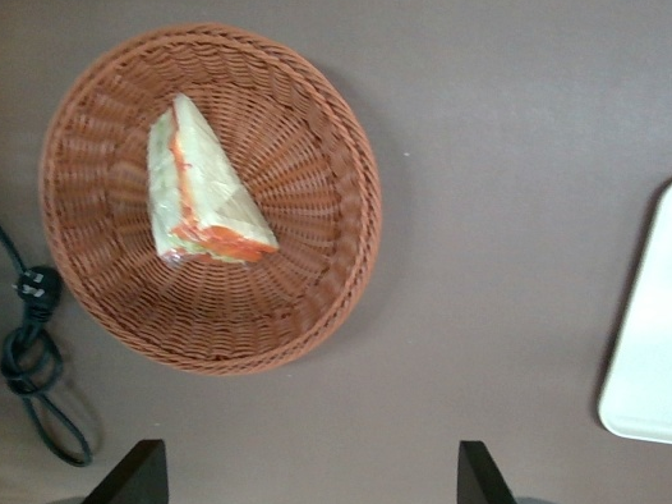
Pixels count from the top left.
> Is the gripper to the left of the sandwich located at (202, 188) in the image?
no
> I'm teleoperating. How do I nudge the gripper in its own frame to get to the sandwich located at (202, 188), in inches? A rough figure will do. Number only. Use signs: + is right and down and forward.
-4, -4, 8
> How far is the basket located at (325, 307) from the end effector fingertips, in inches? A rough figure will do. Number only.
11
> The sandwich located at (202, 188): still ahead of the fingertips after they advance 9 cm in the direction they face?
yes
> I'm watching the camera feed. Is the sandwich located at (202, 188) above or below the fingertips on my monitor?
above
